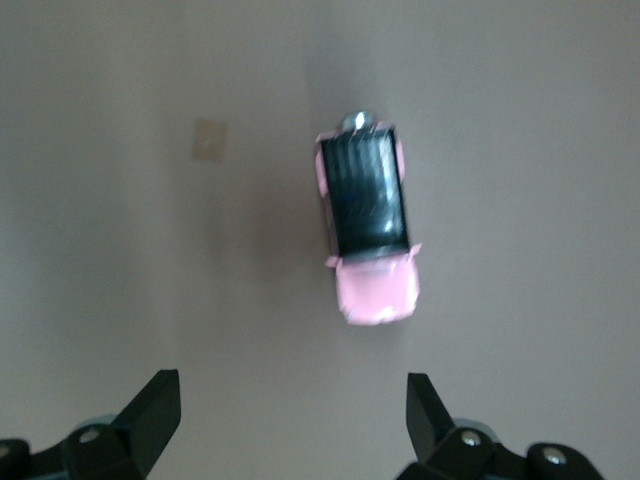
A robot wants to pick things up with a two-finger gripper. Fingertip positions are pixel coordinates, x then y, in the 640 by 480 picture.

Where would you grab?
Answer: [[313, 229], [420, 216]]

